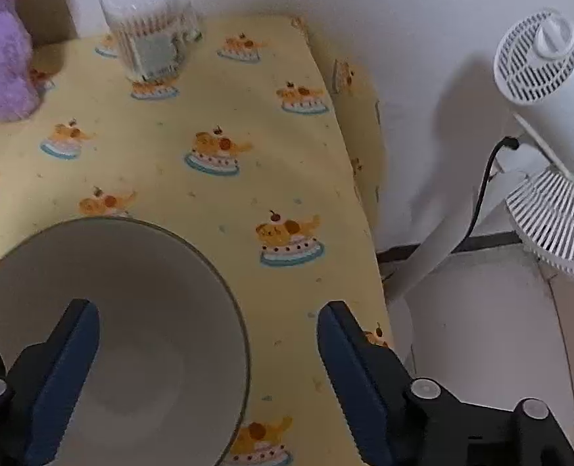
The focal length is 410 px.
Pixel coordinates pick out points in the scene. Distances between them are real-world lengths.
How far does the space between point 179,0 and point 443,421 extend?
0.30m

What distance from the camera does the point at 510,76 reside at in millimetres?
293

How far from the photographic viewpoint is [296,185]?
0.841ft

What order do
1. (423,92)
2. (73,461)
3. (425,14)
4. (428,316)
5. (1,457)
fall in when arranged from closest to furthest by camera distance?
(1,457) → (73,461) → (425,14) → (423,92) → (428,316)

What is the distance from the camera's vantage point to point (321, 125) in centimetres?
28.3

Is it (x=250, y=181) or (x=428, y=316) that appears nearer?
(x=250, y=181)

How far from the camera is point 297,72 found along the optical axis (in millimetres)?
307

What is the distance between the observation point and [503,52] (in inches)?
11.89

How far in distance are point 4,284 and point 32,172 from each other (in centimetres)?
13.7

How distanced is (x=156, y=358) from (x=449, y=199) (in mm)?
687

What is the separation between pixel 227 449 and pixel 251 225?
14.2cm

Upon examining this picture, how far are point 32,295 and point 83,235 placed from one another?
0.04 meters

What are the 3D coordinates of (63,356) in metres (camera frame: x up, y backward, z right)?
(-0.030, -0.079, -0.050)

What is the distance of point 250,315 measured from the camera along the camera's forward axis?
0.714 feet

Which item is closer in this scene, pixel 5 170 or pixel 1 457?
pixel 1 457

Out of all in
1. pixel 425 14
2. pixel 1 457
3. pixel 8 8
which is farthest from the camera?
pixel 425 14

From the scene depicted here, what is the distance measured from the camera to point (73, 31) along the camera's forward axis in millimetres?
322

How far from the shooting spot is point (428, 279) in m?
1.02

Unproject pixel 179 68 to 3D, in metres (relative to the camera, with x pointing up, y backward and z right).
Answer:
(0.132, -0.297, -0.083)

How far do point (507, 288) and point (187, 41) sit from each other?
1.07m

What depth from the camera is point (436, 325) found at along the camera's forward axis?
971 mm

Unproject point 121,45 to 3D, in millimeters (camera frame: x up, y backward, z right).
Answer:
(142, -263, -121)
